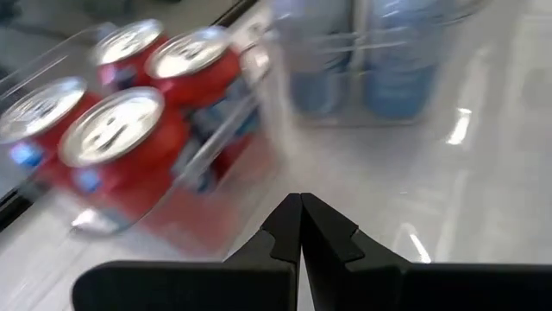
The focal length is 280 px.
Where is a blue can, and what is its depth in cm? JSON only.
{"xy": [401, 65], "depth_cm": 22.7}
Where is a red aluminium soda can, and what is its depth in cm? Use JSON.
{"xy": [194, 65], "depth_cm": 17.0}
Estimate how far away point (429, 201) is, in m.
0.213
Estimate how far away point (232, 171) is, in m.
0.204
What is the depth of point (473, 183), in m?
0.215
